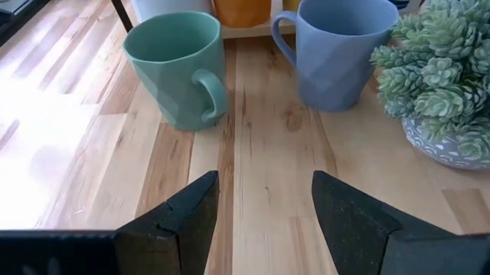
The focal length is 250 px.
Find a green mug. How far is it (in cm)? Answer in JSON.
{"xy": [172, 69], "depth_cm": 20.3}
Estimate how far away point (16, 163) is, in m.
0.266
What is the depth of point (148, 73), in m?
0.210
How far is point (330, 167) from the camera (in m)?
0.239
